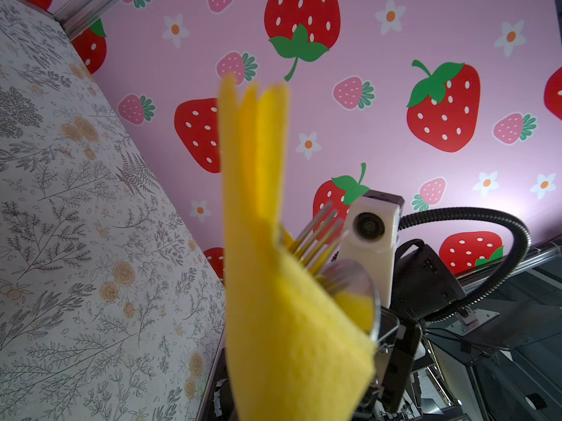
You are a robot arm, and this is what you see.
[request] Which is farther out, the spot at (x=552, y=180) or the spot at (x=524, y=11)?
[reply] spot at (x=552, y=180)
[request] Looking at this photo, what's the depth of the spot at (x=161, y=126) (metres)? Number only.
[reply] 0.603
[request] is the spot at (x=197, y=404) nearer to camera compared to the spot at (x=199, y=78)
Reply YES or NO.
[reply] YES
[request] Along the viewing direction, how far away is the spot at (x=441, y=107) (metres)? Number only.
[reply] 0.574
